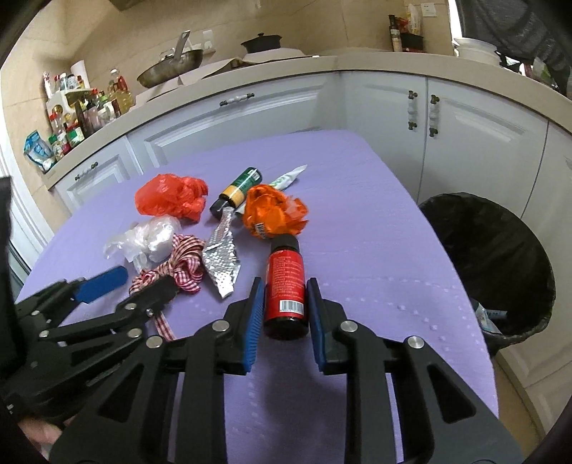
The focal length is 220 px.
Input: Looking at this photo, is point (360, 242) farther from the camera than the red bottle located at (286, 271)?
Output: Yes
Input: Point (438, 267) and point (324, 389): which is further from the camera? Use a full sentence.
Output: Comparing point (438, 267) with point (324, 389), the object at greater depth is point (438, 267).
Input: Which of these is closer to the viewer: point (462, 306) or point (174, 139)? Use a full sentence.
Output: From the camera's viewpoint, the closer of point (462, 306) and point (174, 139) is point (462, 306).
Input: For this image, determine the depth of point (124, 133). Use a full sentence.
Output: Point (124, 133) appears at a camera distance of 51.4 cm.
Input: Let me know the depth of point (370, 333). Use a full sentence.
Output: Looking through the camera, point (370, 333) is about 7.1 cm away.
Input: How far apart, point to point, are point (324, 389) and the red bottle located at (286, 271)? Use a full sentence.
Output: The distance separating point (324, 389) and the red bottle located at (286, 271) is roughly 6.9 cm.
